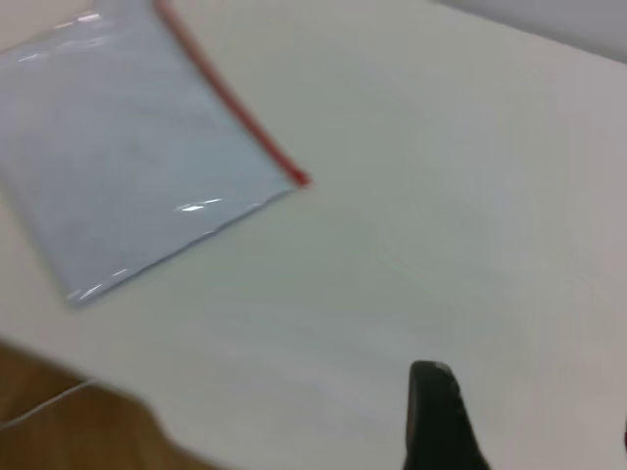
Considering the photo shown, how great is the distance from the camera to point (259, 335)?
0.494 metres

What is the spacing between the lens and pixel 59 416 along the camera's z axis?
1234 mm

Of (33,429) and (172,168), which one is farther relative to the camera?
(33,429)

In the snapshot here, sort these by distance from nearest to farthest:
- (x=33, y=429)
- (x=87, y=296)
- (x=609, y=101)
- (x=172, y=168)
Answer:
(x=87, y=296)
(x=172, y=168)
(x=609, y=101)
(x=33, y=429)

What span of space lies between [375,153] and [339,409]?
266 millimetres

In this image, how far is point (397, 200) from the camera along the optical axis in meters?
0.578

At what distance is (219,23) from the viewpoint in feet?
2.255

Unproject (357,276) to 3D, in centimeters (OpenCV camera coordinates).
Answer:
(4.4, 3.3, 53.0)

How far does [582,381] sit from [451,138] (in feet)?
0.884

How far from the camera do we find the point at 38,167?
0.561 metres

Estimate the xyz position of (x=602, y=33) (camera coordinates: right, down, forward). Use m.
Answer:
(0.355, -0.250, 0.725)

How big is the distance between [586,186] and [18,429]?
1145 millimetres

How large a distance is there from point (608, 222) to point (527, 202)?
79 millimetres

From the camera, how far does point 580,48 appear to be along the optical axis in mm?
740

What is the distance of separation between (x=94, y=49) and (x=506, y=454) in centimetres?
56.4

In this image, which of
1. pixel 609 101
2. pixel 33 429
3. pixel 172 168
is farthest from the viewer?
pixel 33 429

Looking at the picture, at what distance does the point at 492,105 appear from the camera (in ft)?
2.153

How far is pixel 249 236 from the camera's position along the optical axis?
543 mm

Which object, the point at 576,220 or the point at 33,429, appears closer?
the point at 576,220

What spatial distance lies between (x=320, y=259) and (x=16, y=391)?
991 mm

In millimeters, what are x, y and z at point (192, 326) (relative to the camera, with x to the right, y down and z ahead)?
(-96, 72, 493)

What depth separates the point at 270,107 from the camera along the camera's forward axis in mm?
627

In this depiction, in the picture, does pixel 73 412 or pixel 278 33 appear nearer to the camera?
pixel 278 33
